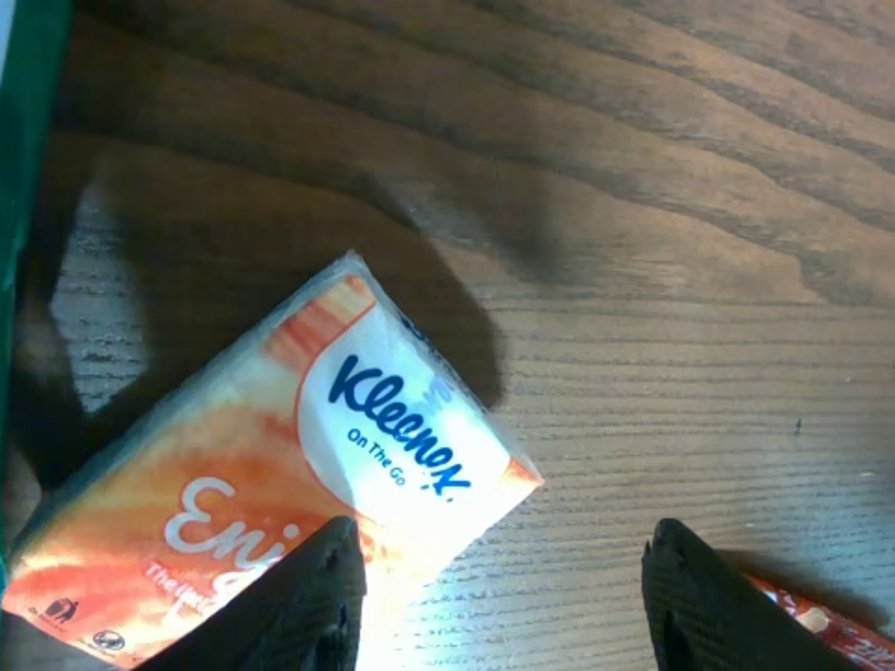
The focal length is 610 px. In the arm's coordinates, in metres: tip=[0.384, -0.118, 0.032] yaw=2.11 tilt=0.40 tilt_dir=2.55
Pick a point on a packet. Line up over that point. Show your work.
Packet: at (327, 425)
Spot straight below the gripper: (474, 519)
Error right in the image: about -0.023 m
Error up in the image: about 0.021 m
Image right, in the arm's axes = (cos(yaw), sin(yaw)) = (cos(2.11), sin(2.11)) = (-0.513, 0.858)
Image up, in the arm's axes = (-sin(yaw), cos(yaw)) = (-0.858, -0.513)
Move = error right * image right + error up * image up = -0.023 * (-0.513, 0.858) + 0.021 * (-0.858, -0.513) = (-0.006, -0.031) m
New position = tip + move = (0.384, -0.118) + (-0.006, -0.031) = (0.378, -0.149) m
Length of the move = sqrt((-0.006)^2 + (-0.031)^2) = 0.032 m
Lined up before the move (within 0.02 m)? 0.032 >= 0.02, so no
